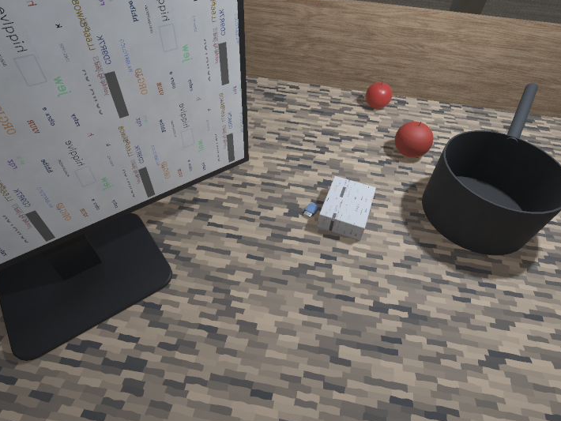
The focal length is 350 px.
How far from the camera would you say the box at (346, 208) is?
[A] 607 millimeters [B] 282 millimeters
A
How far from the camera would you say the monitor at (92, 131) is?
[A] 86 millimeters [B] 41 millimeters [C] 184 millimeters [D] 393 millimeters
D
How far from the camera would you say the pot at (499, 182) is?
[A] 1253 millimeters [B] 692 millimeters
B
How far from the camera would you say the spot at (329, 201) is?
[A] 1286 millimeters [B] 2689 millimeters [C] 615 millimeters [D] 5624 millimeters
C
How far from the camera would you say the spot at (353, 230) is?
[A] 1259 millimeters [B] 593 millimeters
B
How far from the camera would you say the spot at (445, 179) is?
[A] 577 millimeters [B] 123 millimeters [C] 267 millimeters
A
